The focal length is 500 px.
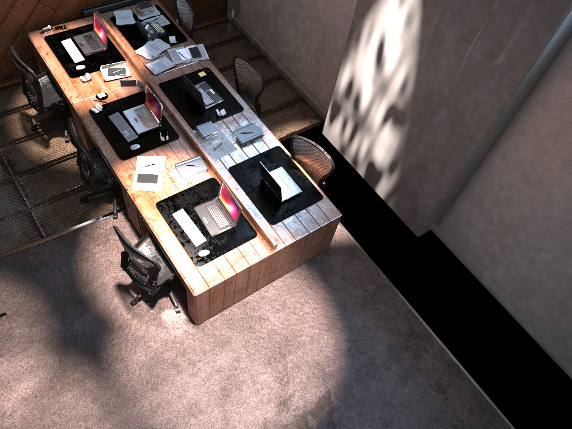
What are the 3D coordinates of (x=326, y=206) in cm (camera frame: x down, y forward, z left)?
(-8, 518, -42)

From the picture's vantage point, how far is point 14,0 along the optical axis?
5.81m

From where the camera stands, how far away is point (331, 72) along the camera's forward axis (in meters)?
6.42

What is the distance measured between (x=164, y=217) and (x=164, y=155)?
0.79m

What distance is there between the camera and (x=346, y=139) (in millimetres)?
6216

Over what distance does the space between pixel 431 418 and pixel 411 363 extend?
0.54m

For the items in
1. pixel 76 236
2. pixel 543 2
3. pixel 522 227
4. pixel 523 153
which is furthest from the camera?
pixel 76 236

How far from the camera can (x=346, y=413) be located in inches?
187

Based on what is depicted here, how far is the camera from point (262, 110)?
22.6 feet

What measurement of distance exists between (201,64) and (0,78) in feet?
8.76

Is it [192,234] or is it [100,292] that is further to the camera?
[100,292]

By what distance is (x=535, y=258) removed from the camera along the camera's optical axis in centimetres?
497

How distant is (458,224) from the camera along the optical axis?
5.69m

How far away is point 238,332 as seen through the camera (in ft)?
16.6

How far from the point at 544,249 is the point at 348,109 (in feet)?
8.62

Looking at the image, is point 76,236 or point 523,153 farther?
point 76,236

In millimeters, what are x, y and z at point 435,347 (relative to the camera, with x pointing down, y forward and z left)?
(1407, 5255, -1591)

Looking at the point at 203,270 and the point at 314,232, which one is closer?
the point at 203,270

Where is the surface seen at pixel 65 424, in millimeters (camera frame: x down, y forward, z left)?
(1864, 4390, 1958)

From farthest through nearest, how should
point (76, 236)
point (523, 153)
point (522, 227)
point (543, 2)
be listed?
1. point (76, 236)
2. point (522, 227)
3. point (523, 153)
4. point (543, 2)

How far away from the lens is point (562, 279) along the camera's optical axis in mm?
4810

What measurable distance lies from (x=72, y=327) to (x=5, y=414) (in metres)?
0.91

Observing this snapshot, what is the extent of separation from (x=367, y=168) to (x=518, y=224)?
186 centimetres
